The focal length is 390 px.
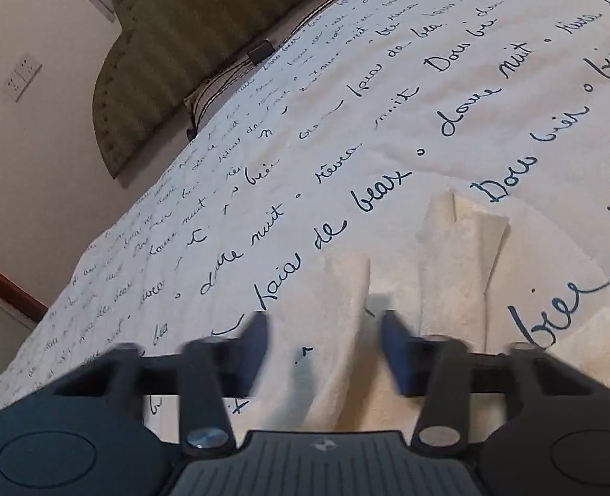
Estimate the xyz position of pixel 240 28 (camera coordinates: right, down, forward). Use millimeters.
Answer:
(-219, -714, 1147)

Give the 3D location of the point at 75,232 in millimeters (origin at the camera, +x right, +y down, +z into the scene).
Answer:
(-914, -53, 1386)

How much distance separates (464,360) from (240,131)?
1.400ft

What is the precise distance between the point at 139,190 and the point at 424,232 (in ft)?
4.562

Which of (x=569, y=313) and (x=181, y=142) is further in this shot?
(x=181, y=142)

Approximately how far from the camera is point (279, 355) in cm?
15.7

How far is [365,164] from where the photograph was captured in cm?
24.1

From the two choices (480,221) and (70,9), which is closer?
(480,221)

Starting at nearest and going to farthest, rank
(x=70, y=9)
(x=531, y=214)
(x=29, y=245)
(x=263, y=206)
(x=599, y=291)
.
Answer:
1. (x=599, y=291)
2. (x=531, y=214)
3. (x=263, y=206)
4. (x=70, y=9)
5. (x=29, y=245)

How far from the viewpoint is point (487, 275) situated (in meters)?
0.140

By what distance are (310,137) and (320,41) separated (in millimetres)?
247

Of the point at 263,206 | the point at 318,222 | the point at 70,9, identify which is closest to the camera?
the point at 318,222

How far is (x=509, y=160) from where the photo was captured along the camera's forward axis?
166 mm

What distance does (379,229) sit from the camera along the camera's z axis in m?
0.200

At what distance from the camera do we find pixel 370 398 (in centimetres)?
12.3

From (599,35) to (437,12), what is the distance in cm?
19.0

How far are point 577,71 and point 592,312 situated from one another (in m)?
0.141

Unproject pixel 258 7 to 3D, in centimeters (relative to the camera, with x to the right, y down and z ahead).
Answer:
(-16.1, -78.6, 112.5)

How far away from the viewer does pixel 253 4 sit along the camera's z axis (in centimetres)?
111.5

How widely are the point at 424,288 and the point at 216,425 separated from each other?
93 mm

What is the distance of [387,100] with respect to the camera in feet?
0.890

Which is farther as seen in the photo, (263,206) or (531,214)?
(263,206)

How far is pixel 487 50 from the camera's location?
0.744ft
